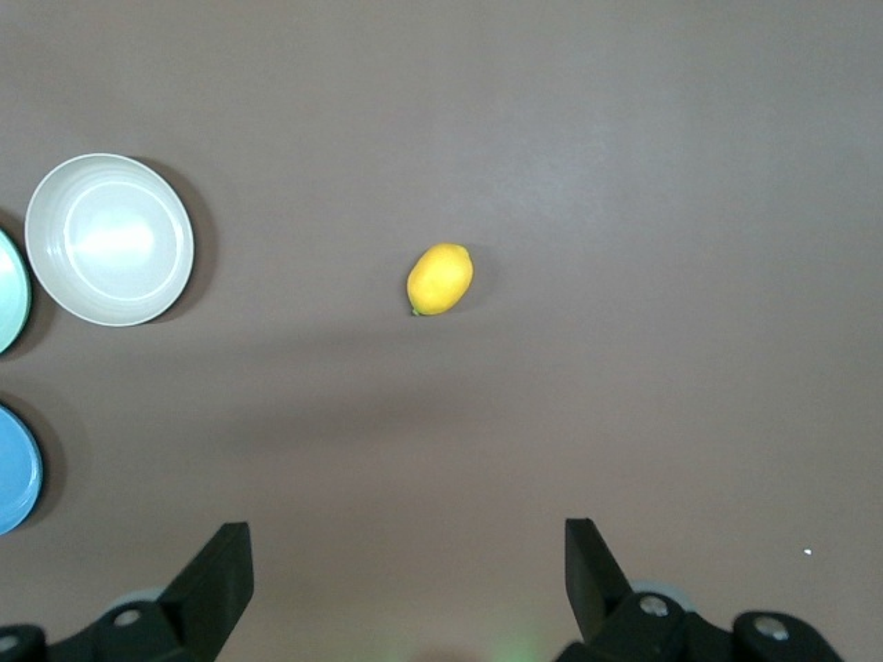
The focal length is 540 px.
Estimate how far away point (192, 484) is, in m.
0.691
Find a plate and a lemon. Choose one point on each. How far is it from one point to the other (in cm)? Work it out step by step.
Plate: at (108, 233), depth ≈ 63.3 cm
Lemon: at (439, 279), depth ≈ 57.6 cm
Difference in the image plane ≈ 40.1 cm
Depth difference = 63.3 - 57.6 = 5.7 cm
Distance = √(difference in the image plane² + depth difference²) = √(40.1² + 5.7²) = 40.5 cm
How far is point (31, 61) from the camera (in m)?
0.611
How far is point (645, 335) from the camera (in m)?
0.638
